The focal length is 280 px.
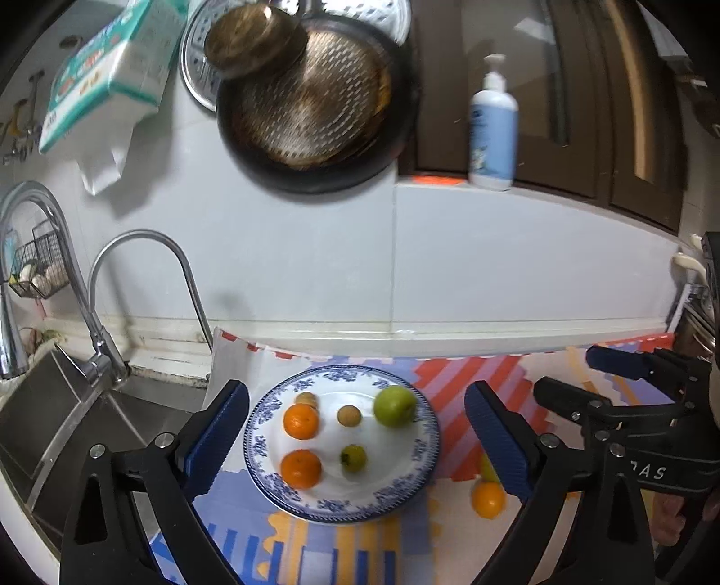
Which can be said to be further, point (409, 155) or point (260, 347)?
point (260, 347)

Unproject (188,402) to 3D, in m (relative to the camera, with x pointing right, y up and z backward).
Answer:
(-0.252, -0.146, -0.343)

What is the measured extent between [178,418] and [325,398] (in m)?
0.226

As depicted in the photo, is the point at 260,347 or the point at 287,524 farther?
the point at 260,347

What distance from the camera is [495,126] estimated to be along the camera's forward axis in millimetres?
249

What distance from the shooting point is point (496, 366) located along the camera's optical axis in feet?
1.213

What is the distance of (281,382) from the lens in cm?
35.1

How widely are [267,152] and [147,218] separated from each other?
23.9cm

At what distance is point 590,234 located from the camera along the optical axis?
0.961 ft

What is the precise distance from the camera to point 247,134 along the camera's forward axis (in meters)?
0.232

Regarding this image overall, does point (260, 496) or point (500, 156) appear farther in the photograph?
point (500, 156)

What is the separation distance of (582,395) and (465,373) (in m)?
0.276

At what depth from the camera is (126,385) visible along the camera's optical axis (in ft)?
1.167

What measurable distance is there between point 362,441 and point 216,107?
42.0 centimetres

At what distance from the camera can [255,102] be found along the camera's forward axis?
0.211 m

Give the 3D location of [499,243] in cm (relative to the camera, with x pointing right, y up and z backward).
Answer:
(18.5, 8.1, -31.8)

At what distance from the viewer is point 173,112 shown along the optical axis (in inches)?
9.44
